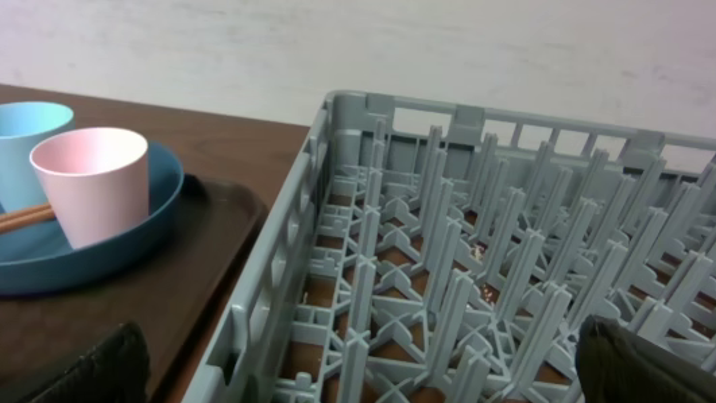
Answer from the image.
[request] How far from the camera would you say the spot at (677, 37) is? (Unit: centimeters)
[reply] 50.6 cm
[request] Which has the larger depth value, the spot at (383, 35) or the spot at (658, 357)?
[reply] The spot at (383, 35)
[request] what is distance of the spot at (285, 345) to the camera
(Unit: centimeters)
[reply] 28.0 cm
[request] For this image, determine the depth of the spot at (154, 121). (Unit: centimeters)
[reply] 57.3 cm
